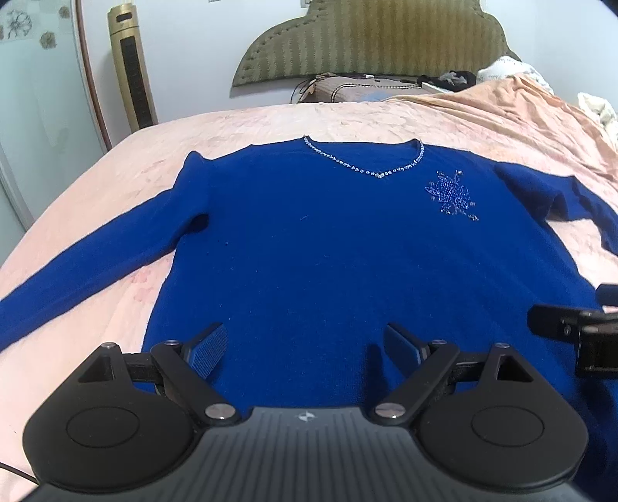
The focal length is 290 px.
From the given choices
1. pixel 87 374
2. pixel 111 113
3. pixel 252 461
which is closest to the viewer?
pixel 252 461

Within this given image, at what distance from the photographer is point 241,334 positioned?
176 millimetres

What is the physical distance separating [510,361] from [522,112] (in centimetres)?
77.0

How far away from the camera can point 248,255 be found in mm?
227

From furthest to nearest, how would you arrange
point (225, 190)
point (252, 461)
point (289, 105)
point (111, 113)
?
point (111, 113) > point (289, 105) > point (225, 190) > point (252, 461)

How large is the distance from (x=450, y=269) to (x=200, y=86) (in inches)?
55.53

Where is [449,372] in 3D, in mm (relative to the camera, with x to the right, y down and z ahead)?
(47, 38, 81)

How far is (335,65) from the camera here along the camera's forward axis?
3.954ft

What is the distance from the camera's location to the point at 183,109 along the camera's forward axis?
1214 mm

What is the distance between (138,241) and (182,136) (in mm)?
366

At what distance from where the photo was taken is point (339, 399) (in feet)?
0.451

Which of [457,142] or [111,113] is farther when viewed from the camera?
[111,113]

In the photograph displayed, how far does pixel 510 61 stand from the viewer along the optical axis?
1.857 feet

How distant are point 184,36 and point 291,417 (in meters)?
1.507

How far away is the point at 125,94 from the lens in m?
0.880

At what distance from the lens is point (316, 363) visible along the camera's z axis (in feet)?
0.525

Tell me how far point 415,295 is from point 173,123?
67.1 centimetres

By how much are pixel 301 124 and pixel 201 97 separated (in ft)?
3.347

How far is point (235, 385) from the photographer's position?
150 mm

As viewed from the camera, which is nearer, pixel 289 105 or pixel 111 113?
pixel 289 105

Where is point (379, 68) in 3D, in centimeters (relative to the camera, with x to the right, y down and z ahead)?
(38.7, -98.3, 124.9)

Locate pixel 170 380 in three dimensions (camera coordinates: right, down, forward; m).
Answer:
(-0.038, 0.035, 0.070)

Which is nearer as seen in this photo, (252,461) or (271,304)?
(252,461)
